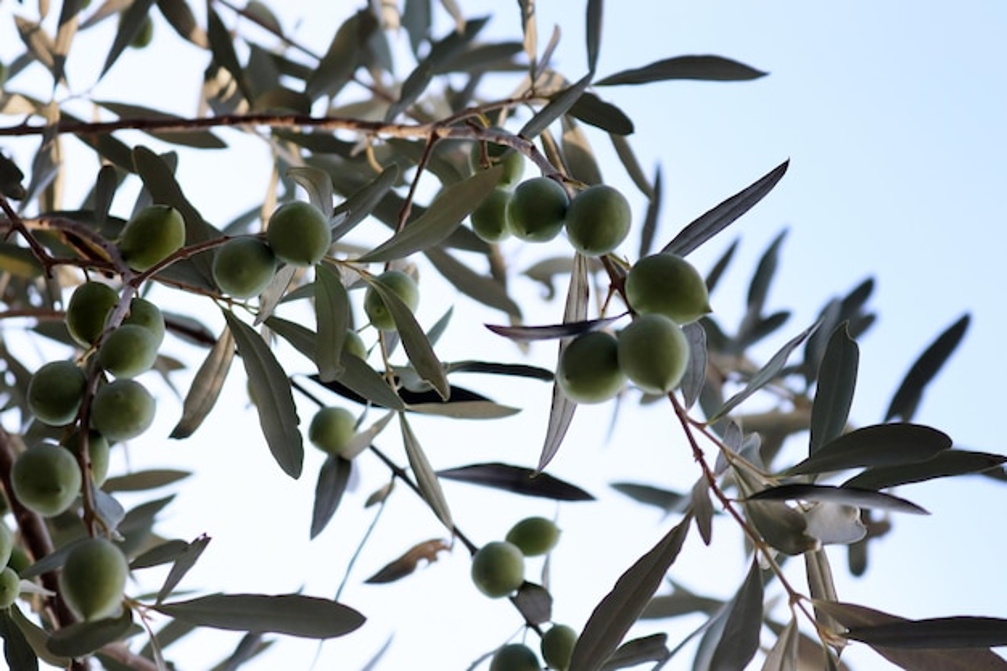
distance camera the olive cluster near (x=642, y=337) 410 millimeters
What would the unripe olive near (x=666, y=288) measure tip to tip? 21 millimeters
How long is the narrow leaf near (x=558, y=396) from one end to the other? 58 millimeters
I need the length of the olive cluster near (x=642, y=337). 42 millimeters
Determine the length of the backlit leaf near (x=267, y=613). 52 millimeters
